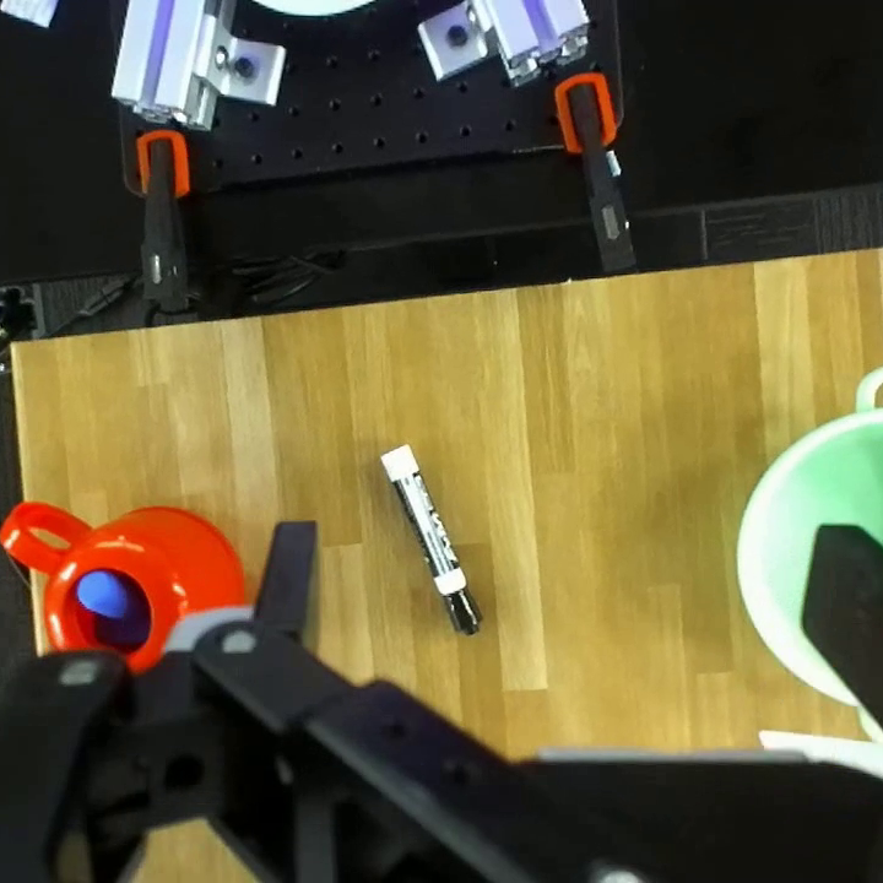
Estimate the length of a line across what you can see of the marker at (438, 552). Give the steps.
True size ≈ 12.1 cm
Edge pixels: (394, 450), (473, 633)
Size in pixels = √((473 − 394)² + (633 − 450)²) = 199 px
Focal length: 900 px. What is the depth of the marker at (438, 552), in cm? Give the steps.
Distance = focal length × true size / size in pixels = 900 × 12.1 / 199 = 54.7 cm
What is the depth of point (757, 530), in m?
0.48
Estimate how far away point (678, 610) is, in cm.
53.5
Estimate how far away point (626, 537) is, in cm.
53.9
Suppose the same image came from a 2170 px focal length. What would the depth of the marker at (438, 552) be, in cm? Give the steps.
Distance = focal length × true size / size in pixels = 2170 × 12.1 / 199 = 131.9 cm
